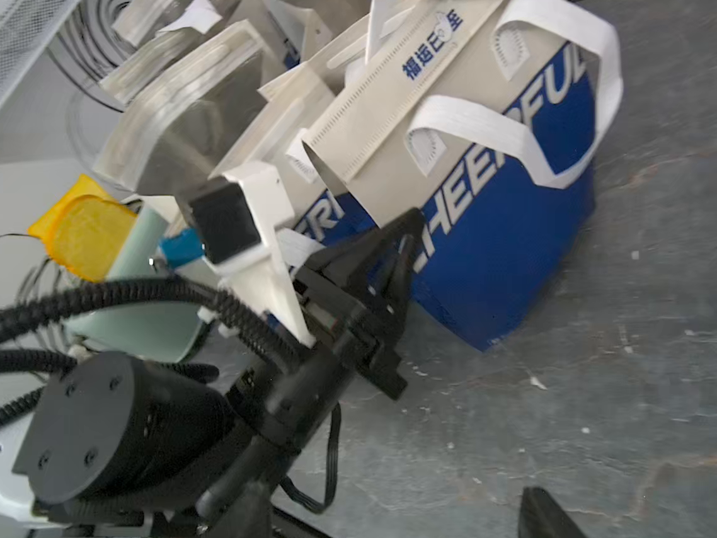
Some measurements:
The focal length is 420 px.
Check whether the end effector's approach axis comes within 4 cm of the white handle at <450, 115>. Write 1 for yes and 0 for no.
0

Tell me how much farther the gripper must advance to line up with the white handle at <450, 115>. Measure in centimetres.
About 19.3 cm

